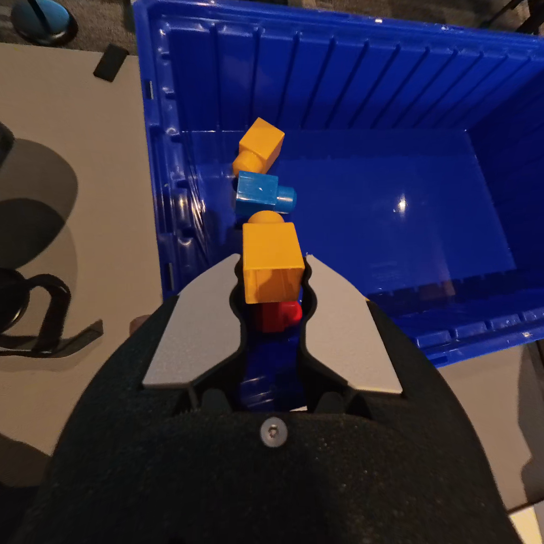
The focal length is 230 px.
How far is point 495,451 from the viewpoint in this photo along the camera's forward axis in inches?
9.59

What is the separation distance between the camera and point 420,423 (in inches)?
2.20

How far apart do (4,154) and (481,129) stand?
48.6cm

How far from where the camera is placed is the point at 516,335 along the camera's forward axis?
0.154 m

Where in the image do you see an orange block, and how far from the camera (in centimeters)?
[272, 262], 11.8 centimeters

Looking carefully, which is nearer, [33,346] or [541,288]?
[33,346]

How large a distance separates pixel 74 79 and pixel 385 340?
36.6cm

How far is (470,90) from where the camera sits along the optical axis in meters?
0.260

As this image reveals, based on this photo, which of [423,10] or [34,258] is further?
[423,10]

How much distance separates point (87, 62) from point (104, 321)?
0.897ft

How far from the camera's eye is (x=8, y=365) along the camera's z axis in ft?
0.591

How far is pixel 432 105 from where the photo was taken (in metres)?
0.272

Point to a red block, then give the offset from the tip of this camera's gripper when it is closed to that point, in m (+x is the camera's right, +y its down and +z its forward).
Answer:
(279, 316), offset (0.006, 0.046, 0.049)

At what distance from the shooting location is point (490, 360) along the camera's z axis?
0.869 ft

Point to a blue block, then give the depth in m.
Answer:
[259,193], 0.210 m

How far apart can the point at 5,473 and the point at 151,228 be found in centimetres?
21.3

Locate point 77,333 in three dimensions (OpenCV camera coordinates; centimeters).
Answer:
(-16.4, 5.2, 19.3)

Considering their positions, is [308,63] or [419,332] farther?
[308,63]

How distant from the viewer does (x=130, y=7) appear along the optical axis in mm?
1137

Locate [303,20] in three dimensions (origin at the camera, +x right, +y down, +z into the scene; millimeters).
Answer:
(24, -193, 175)

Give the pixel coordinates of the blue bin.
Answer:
(368, 85)
